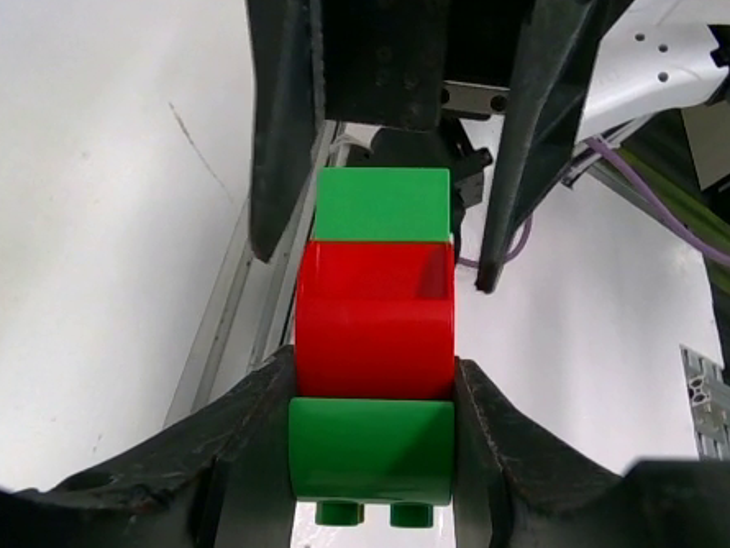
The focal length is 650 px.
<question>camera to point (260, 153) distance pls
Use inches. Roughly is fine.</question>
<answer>approx. 7 inches</answer>
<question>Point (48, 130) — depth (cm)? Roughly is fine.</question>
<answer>approx. 47 centimeters</answer>
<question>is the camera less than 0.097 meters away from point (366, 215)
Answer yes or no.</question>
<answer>no</answer>
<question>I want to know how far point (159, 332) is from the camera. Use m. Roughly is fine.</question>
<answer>approx. 0.44 meters</answer>
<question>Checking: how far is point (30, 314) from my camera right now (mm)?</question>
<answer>approx. 404 millimeters</answer>
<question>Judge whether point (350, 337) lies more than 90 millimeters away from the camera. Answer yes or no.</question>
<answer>yes</answer>
